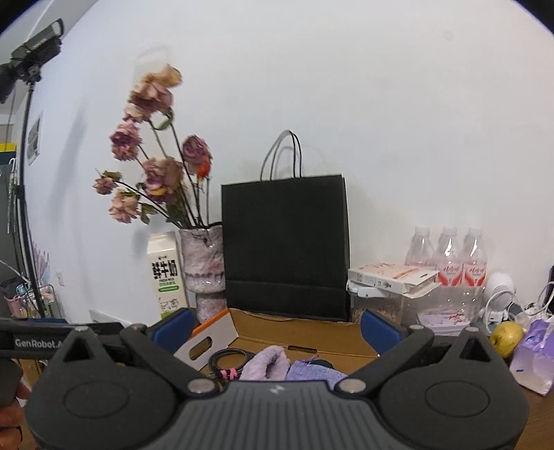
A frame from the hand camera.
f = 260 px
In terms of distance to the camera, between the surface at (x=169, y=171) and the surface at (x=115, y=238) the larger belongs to the surface at (x=115, y=238).
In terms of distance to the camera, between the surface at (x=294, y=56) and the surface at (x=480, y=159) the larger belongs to the surface at (x=294, y=56).
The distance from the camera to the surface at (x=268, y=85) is 54 cm.
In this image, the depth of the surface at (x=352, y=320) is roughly 48 cm.
